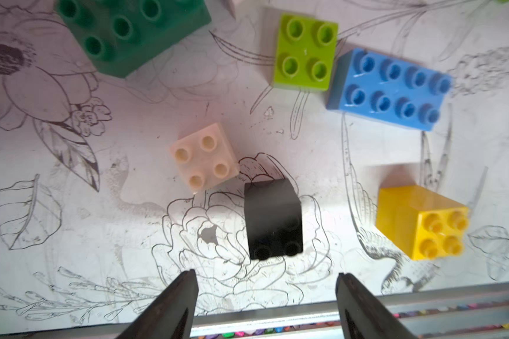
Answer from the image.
### Distance the end effector must still advance to come level with the blue brick seen at (383, 88)? No need to be exact. Write numbers in words.
Sixty millimetres.

### What is the depth gap between the gripper fingertips and the yellow brick seen at (422, 221), along the approach direction only? No need to be exact. Write numbers in words.
Thirty millimetres.

### What's the straight-line gap from fingertip to the lime brick seen at (307, 37)? No need to be exact. Write numbers in words.
One hundred eighteen millimetres.

### Must the end effector translate rightward to align with the yellow brick seen at (422, 221)? Write 1 for yes and 0 for no.
1

### Sideways adjustment for the blue brick seen at (383, 88)? No need to be exact. Write numbers in words.
Sixty-six millimetres to the right.

### In the image, to point at the blue brick seen at (383, 88), up or down for the end effector?
Up.

